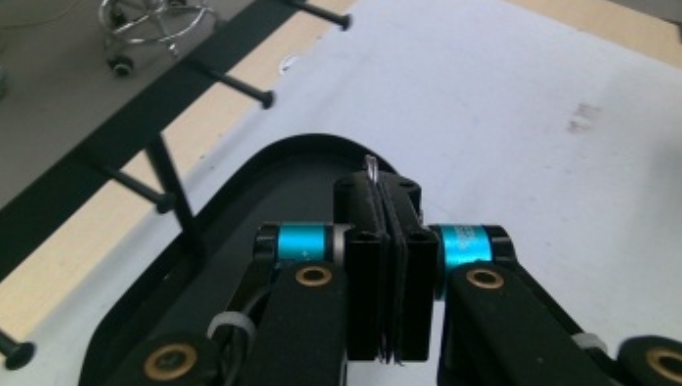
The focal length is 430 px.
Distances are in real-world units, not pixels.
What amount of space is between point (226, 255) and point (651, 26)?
1.993 ft

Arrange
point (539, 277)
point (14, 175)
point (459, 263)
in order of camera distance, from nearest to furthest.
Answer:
point (459, 263) < point (539, 277) < point (14, 175)

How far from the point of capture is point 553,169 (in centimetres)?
41.3

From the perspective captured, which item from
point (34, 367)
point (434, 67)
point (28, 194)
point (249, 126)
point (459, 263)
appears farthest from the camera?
point (434, 67)

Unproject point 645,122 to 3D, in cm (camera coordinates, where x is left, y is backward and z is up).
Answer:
(-32.2, -45.3, 7.5)

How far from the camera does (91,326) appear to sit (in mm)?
312

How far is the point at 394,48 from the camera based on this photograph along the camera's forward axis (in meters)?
0.486

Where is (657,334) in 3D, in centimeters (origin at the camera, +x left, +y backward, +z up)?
(-25.2, -34.3, -11.2)

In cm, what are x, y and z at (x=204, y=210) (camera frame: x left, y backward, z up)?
(10.9, -33.7, -1.4)

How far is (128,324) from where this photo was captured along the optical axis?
0.308 metres

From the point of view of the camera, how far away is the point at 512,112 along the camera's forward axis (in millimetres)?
446

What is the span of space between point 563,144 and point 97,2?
1617 millimetres

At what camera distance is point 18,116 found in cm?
117.6

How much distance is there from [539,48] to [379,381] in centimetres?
41.8

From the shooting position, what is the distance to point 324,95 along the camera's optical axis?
1.448ft

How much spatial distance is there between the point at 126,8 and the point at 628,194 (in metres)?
1.543

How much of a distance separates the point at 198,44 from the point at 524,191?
0.319 meters

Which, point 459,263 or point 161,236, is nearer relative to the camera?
point 459,263

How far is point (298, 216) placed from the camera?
0.368 m

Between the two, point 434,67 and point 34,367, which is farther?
point 434,67

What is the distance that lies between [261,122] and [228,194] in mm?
97

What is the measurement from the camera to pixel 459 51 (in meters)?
0.489

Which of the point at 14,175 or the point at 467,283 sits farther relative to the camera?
the point at 14,175
